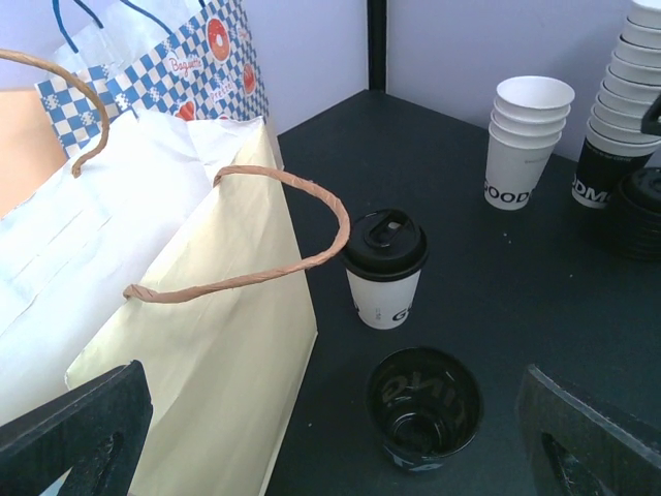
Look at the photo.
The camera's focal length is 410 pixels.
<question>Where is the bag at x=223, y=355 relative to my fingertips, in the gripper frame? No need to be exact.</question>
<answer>In the end effector's own frame, reaching the bag at x=223, y=355 takes a move of 7 centimeters left, 9 centimeters down and 11 centimeters forward.</answer>
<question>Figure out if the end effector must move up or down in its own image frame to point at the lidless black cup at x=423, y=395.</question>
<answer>Down, in the image.</answer>
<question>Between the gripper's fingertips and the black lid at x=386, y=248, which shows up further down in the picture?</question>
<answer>The gripper's fingertips are further down in the picture.</answer>
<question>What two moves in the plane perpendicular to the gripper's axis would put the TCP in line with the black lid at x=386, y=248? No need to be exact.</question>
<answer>Move the gripper 5 centimeters right and 9 centimeters down.</answer>
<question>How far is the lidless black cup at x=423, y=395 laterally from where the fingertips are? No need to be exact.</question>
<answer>8 centimeters right, more or less.</answer>
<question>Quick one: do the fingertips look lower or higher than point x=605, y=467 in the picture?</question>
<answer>In the picture, the fingertips appear higher than point x=605, y=467.</answer>
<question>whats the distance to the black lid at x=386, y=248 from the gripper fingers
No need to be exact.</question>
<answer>29 centimeters in a straight line.</answer>
